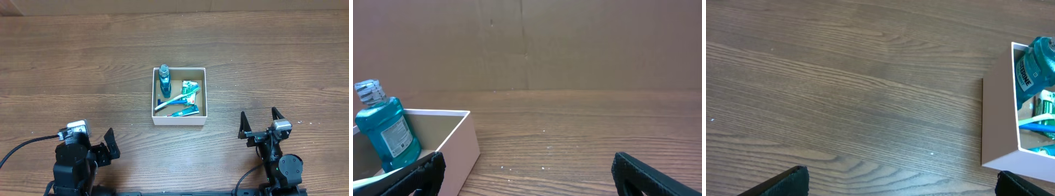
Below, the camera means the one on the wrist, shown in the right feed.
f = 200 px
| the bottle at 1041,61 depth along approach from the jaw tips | 20.4 cm |
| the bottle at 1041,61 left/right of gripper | Right |
